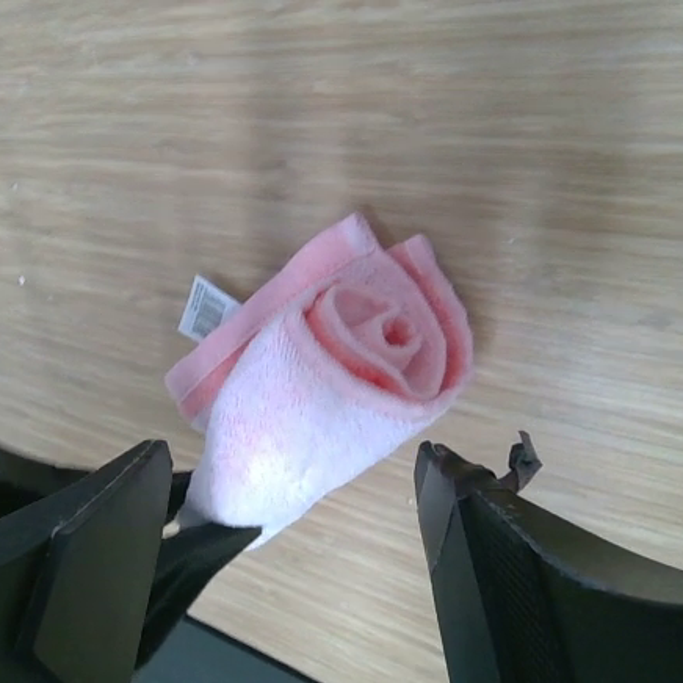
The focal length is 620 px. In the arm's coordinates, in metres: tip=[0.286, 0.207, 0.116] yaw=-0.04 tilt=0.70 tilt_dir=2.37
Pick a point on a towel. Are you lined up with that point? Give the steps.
Towel: at (342, 359)
Going straight down, the gripper lands at: (396, 362)
Offset right in the image: about -0.015 m
Offset up in the image: about 0.001 m
Image right, in the arm's axes = (cos(yaw), sin(yaw)) = (cos(-0.04), sin(-0.04)) = (0.999, -0.040)
Image up, in the arm's axes = (-sin(yaw), cos(yaw)) = (0.040, 0.999)
Move = offset right * image right + offset up * image up = -0.015 * (0.999, -0.040) + 0.001 * (0.040, 0.999) = (-0.015, 0.002) m
New position = tip + move = (0.286, 0.207) + (-0.015, 0.002) = (0.271, 0.209) m
Distance to move = sqrt((-0.015)^2 + 0.002^2) = 0.015 m
Lined up (within 0.02 m)? 0.015 < 0.02, so yes
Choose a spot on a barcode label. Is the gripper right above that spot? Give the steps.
Barcode label: at (210, 306)
Going straight down, the gripper lands at: (396, 362)
Offset right in the image: about -0.108 m
Offset up in the image: about -0.010 m (measured in the arm's xy plane; from this camera angle, the point appears above the landing spot)
Image right, in the arm's axes = (cos(yaw), sin(yaw)) = (cos(-0.04), sin(-0.04)) = (0.999, -0.040)
Image up, in the arm's axes = (-sin(yaw), cos(yaw)) = (0.040, 0.999)
Move = offset right * image right + offset up * image up = -0.108 * (0.999, -0.040) + (-0.010) * (0.040, 0.999) = (-0.108, -0.006) m
New position = tip + move = (0.286, 0.207) + (-0.108, -0.006) = (0.178, 0.201) m
Distance to move = sqrt((-0.108)^2 + (-0.006)^2) = 0.108 m
Lined up (within 0.02 m)? 0.108 >= 0.02, so no
